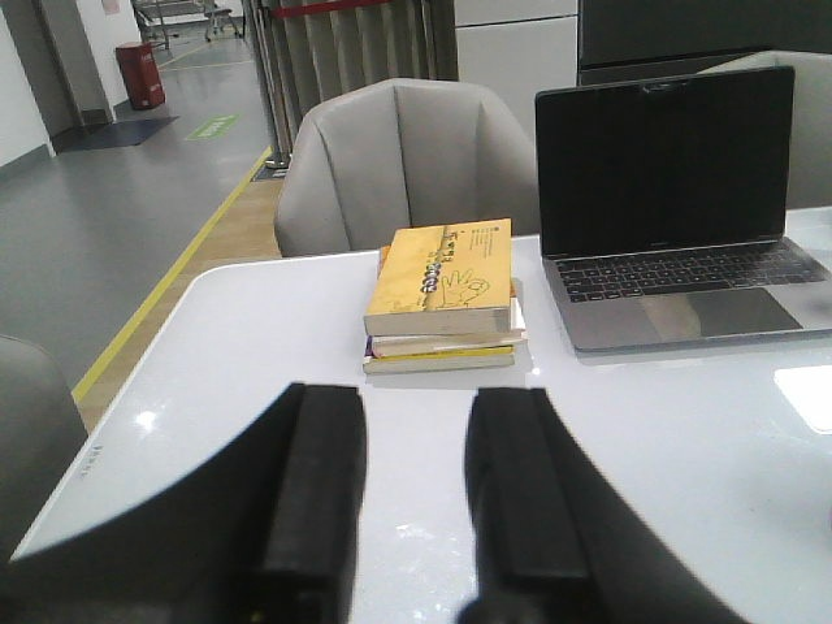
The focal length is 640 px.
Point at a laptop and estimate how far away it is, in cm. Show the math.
Location: (663, 174)
Edge pixels: (541, 224), (784, 200)
Apparent span = √((784 - 541)² + (224 - 200)²) = 244 px
Physical span ≈ 29.6 cm
Depth = focal length × physical span / apparent span = 640 × 29.6 / 244 = 77.6 cm
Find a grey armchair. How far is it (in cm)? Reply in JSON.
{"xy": [403, 152], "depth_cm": 115.6}
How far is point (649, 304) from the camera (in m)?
0.694
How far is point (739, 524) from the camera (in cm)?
45.0
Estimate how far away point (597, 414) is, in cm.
56.5
